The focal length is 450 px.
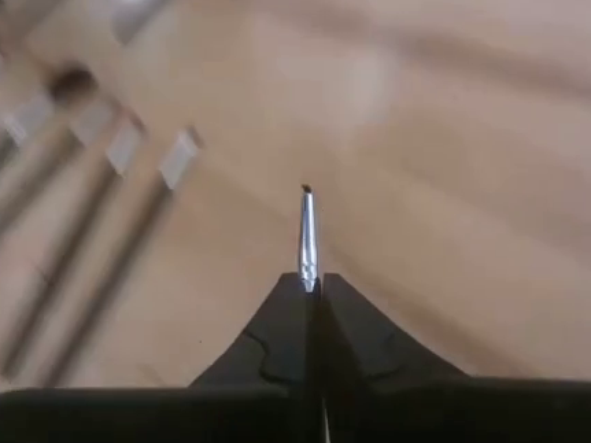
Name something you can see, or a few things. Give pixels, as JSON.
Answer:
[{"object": "single brush", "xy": [307, 237]}]

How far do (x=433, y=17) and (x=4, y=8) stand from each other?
0.347 metres

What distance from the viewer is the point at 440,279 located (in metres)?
0.163

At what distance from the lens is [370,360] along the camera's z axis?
0.219 ft

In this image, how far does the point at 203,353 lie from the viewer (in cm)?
16.0

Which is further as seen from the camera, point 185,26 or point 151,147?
point 185,26

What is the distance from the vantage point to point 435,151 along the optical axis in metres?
0.197

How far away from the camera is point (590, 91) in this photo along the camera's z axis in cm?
20.4

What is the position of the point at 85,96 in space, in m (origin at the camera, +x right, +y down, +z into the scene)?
(-0.129, -0.076, 0.262)

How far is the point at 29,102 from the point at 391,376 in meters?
0.293

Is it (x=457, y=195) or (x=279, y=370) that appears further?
(x=457, y=195)

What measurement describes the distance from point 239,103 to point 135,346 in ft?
0.443

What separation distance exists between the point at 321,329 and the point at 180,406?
0.054 meters

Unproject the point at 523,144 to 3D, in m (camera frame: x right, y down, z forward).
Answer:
(0.094, -0.032, 0.192)

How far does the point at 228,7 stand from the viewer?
0.295 m

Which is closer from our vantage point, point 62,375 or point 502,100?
point 62,375

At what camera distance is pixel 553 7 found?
0.241m

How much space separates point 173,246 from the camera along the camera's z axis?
189 mm
